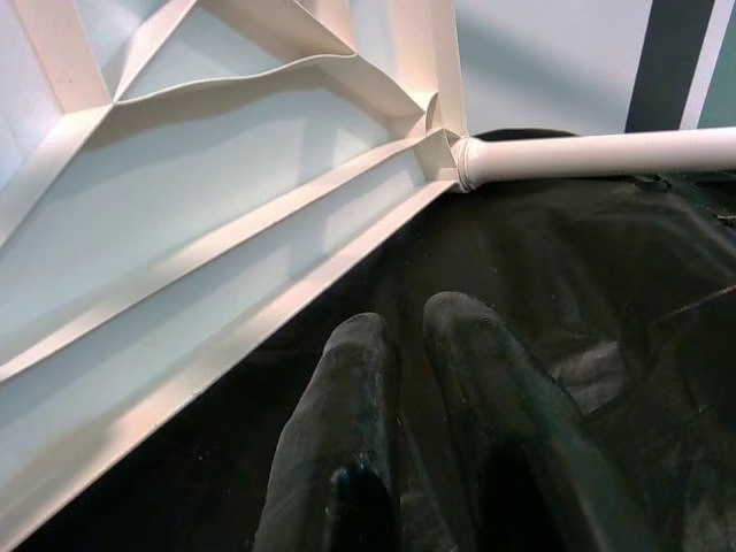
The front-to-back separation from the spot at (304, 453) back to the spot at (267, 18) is 14.1 centimeters.
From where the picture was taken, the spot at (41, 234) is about 13.6 centimeters away.
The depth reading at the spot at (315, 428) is 6.0 centimeters.
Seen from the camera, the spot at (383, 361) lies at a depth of 7.5 centimeters.
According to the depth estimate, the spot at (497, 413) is 6.1 centimeters from the camera.
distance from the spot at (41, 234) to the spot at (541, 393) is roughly 14.3 centimeters
